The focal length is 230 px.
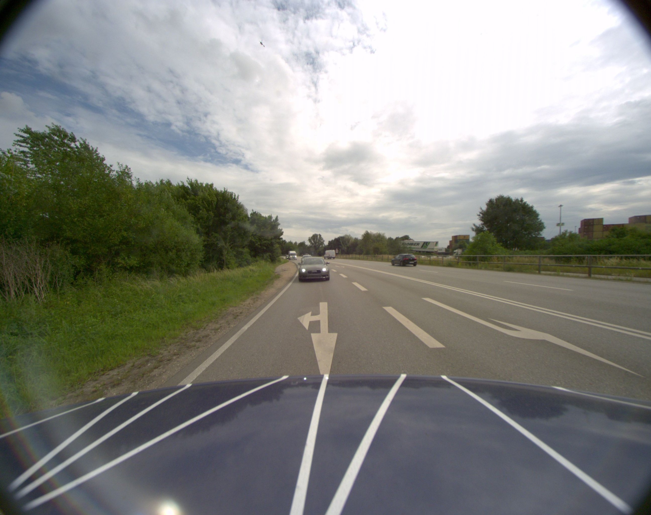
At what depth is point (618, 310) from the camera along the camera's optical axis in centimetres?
589

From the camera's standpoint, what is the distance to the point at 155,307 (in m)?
6.42

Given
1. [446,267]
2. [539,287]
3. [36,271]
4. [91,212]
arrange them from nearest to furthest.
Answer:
[36,271] < [91,212] < [539,287] < [446,267]

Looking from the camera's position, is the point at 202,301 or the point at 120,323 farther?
the point at 202,301

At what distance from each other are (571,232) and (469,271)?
29.8 meters

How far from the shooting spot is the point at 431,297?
833 cm

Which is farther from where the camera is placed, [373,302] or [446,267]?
[446,267]

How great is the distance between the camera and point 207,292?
9553mm

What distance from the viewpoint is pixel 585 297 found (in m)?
7.58

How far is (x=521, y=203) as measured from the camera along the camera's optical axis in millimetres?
43075

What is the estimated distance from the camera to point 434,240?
72576 millimetres

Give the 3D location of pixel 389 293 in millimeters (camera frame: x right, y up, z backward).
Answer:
(2536, -1374, -9294)

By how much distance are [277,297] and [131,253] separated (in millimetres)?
7464

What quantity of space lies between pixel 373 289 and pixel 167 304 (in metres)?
7.94

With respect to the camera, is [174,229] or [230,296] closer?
[230,296]

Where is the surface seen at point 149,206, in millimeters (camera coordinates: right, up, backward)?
(-8731, 2660, -11272)

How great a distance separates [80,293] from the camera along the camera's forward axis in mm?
7809

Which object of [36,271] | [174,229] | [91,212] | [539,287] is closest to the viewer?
[36,271]

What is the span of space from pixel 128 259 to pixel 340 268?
18.1m

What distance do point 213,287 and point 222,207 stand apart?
48.9 ft

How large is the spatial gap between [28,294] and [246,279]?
10426 millimetres

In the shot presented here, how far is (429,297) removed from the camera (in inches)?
323

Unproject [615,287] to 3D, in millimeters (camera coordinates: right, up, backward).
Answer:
(11720, -1105, -9289)
